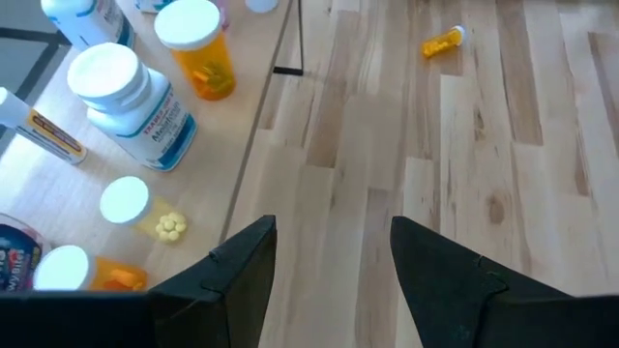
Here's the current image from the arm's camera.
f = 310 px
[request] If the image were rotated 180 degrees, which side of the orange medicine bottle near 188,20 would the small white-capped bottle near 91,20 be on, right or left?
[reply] right
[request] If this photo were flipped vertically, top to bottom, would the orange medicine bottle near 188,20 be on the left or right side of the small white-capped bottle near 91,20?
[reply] right
